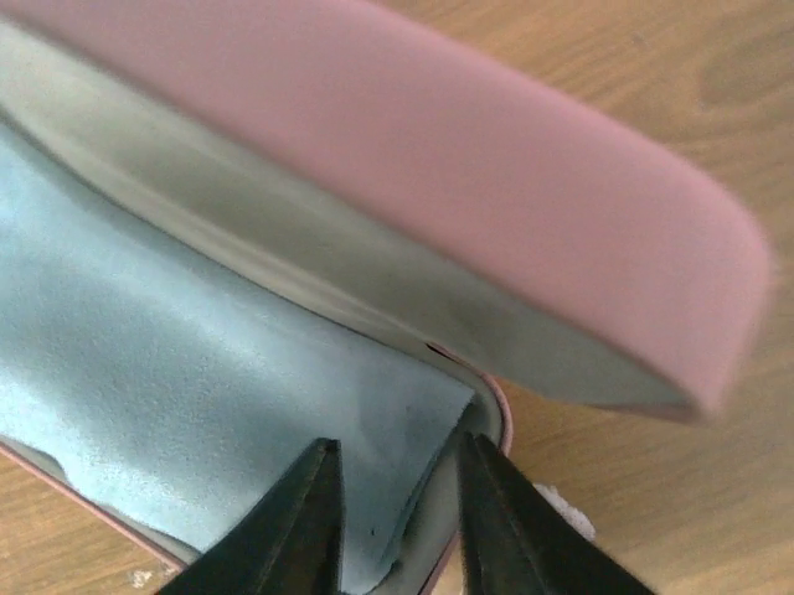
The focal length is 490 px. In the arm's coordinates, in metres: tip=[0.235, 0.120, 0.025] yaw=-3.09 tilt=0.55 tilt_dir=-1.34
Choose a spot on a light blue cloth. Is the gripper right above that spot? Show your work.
Light blue cloth: at (175, 384)
Where the gripper would land: (404, 459)
Gap right in the image ~ -0.051 m
Gap up in the image ~ 0.015 m
Image right, in the arm's axes = (cos(yaw), sin(yaw)) = (cos(-3.09), sin(-3.09)) = (-0.999, -0.052)
Image up, in the arm's axes = (-sin(yaw), cos(yaw)) = (0.052, -0.999)
Move = gap right * image right + gap up * image up = -0.051 * (-0.999, -0.052) + 0.015 * (0.052, -0.999) = (0.052, -0.012) m
New position = tip + move = (0.235, 0.120) + (0.052, -0.012) = (0.287, 0.108) m
Distance to move = sqrt(0.052**2 + (-0.012)**2) = 0.053 m
Lined up (within 0.02 m)? 0.053 >= 0.02, so no
